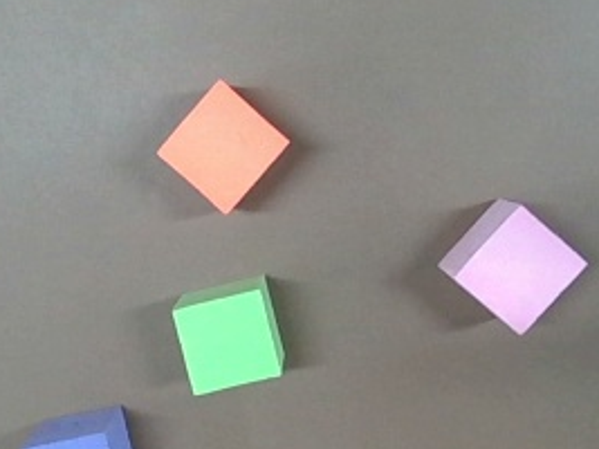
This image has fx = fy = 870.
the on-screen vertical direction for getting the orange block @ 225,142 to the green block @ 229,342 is down
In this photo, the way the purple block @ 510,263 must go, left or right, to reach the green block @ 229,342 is left.
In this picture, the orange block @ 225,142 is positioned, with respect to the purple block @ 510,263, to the left.
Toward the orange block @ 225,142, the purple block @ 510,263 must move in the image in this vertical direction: up.
